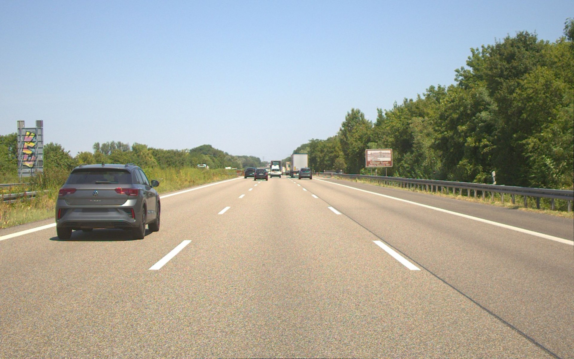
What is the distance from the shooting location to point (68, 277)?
1381cm

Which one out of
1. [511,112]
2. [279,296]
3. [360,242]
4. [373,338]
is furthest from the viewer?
[511,112]

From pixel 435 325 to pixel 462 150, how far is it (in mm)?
64693

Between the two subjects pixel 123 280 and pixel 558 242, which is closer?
pixel 123 280

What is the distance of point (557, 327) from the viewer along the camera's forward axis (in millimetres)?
9677

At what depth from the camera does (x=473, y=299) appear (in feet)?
38.4

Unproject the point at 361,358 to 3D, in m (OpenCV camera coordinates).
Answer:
(0.60, 1.43, 8.07)

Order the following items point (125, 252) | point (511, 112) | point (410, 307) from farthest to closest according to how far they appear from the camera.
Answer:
point (511, 112) → point (125, 252) → point (410, 307)

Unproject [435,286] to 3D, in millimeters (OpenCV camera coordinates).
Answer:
(1907, 1389, 12954)

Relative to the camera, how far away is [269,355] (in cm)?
820

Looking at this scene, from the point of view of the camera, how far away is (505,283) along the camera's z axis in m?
13.3

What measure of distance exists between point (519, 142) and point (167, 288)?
148ft

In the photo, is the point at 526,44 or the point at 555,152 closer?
the point at 555,152

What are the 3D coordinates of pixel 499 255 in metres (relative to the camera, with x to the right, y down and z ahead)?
(3.65, 1.34, 17.39)

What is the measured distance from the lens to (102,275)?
14.0 m

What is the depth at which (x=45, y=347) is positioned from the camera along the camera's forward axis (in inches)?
336

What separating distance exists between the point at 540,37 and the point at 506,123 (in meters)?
6.37

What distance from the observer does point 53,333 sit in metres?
9.34

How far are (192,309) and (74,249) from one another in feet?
26.4

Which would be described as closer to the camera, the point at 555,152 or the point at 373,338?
the point at 373,338

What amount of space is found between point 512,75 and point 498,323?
1825 inches

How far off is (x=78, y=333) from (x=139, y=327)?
599 millimetres

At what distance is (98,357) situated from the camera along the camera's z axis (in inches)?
315
